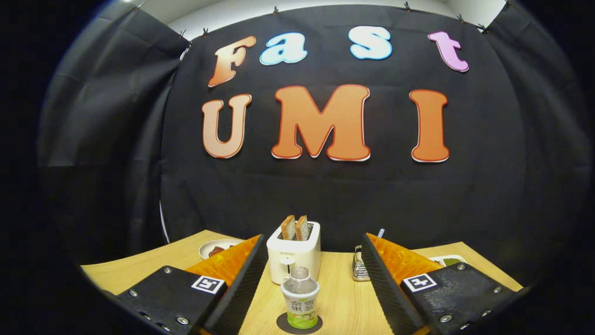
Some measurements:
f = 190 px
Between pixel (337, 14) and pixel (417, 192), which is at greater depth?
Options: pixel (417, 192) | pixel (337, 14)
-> pixel (337, 14)
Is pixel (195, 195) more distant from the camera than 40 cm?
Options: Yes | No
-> Yes
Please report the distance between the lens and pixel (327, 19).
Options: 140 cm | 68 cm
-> 68 cm
